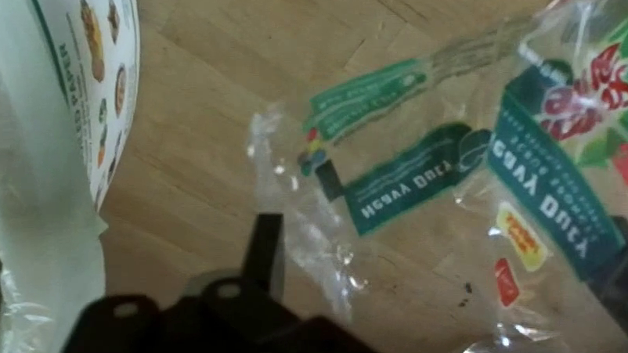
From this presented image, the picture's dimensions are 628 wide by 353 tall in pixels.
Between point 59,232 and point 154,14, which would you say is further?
point 154,14

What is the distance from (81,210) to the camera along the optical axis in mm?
192

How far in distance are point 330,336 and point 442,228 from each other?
1.146 ft

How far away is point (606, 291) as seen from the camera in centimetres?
14.9

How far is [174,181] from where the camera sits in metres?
0.411

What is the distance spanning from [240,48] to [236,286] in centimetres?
26.3

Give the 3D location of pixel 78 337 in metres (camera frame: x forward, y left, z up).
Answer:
(0.101, 0.041, -0.028)

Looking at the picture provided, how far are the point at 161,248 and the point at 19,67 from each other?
0.993 feet

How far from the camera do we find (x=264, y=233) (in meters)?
0.143

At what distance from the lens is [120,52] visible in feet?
0.960

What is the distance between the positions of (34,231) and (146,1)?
20.9 cm

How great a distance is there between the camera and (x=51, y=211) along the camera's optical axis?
0.575 feet

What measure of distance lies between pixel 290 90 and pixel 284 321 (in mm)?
283

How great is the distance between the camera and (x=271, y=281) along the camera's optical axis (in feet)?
0.420

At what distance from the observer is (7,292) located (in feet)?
0.596

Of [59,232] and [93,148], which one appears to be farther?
[93,148]

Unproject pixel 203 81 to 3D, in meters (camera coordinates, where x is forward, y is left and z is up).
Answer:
(0.369, 0.071, 0.061)

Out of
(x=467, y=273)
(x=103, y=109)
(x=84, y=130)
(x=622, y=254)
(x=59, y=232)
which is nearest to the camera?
(x=622, y=254)

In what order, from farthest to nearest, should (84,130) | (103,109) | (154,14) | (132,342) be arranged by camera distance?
1. (154,14)
2. (103,109)
3. (84,130)
4. (132,342)

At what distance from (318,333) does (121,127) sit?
0.262 m

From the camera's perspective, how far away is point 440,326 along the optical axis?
482 millimetres

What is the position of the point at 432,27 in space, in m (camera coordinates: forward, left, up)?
(0.349, -0.072, 0.091)

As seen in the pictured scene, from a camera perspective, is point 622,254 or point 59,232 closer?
point 622,254
